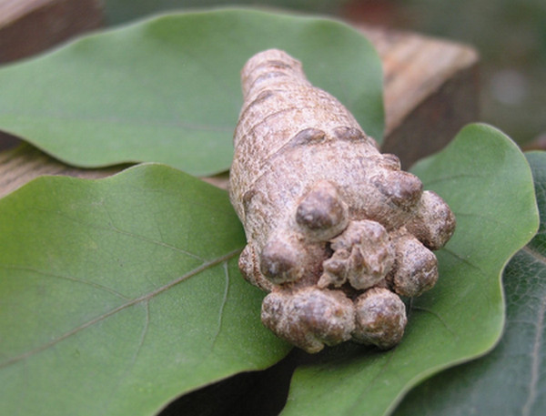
Depth of the notoginseng root seen at (328, 216) from the viewer? Answer in centimetres.
=> 14.2
How broad is the notoginseng root seen at (328, 216)? Answer in centimetres.
=> 2.8
